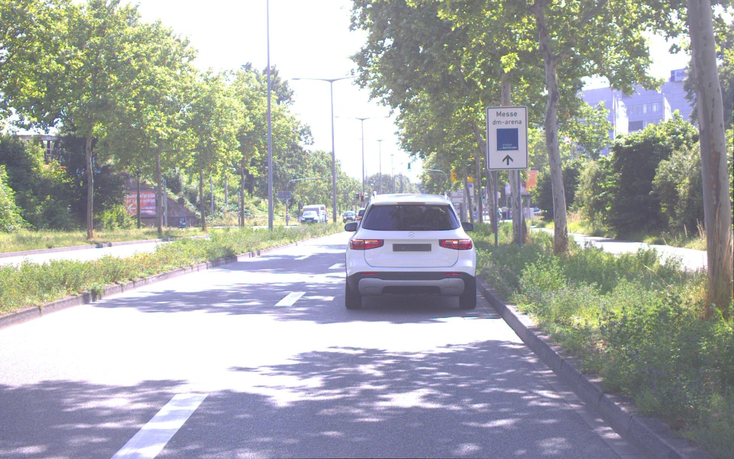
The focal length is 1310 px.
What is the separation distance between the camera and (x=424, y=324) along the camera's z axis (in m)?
15.9

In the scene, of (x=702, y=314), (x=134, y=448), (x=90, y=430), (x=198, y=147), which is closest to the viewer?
(x=134, y=448)

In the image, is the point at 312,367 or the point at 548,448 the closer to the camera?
the point at 548,448

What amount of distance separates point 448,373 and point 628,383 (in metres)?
2.46

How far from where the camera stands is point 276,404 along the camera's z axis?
32.0 feet

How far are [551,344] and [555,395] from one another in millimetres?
2417

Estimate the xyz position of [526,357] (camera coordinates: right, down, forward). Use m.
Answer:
(1.56, 1.28, 12.67)

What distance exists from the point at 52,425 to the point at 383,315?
8.64m

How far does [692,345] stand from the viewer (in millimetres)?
9474

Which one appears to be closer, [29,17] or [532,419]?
[532,419]

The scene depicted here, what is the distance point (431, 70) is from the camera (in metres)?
40.2

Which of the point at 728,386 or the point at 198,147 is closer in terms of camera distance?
the point at 728,386

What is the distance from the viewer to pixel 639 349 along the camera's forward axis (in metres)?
8.87

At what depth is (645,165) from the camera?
57802 mm

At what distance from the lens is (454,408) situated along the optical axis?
31.6 feet

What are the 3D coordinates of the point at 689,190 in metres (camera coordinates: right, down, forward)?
(12.56, -1.31, 50.59)

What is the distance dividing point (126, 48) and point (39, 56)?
1111 cm

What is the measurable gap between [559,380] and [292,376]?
2.28 metres

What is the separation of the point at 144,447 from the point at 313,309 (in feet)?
33.1

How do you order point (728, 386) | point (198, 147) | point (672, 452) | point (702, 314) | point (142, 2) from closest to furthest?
1. point (672, 452)
2. point (728, 386)
3. point (702, 314)
4. point (142, 2)
5. point (198, 147)

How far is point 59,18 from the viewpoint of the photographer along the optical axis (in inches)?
1688

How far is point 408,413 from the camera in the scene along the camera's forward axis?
943 cm

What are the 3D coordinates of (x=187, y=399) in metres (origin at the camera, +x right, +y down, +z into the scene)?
(-1.33, 1.31, 9.90)
